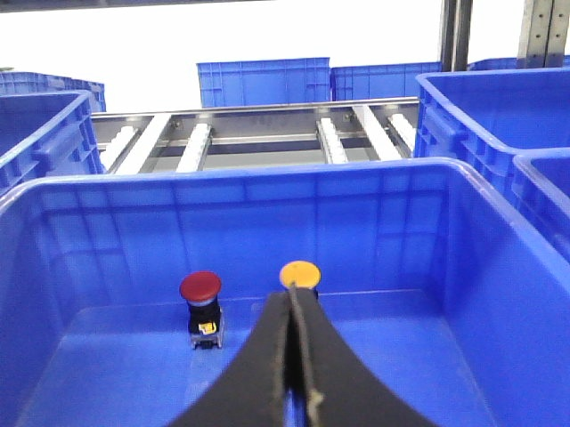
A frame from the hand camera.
Question: Numbering them 1 and 2 from the left in this photo, which gets number 1, the yellow-orange mushroom-shaped button seen at (301, 273) or the dark red mushroom-shaped button seen at (200, 286)?
Answer: the dark red mushroom-shaped button

Question: To list the dark red mushroom-shaped button seen at (200, 286) ahead of the yellow-orange mushroom-shaped button seen at (301, 273) when naming things across the image from one edge to the other, which edge, right or left, do you begin at?
Answer: left

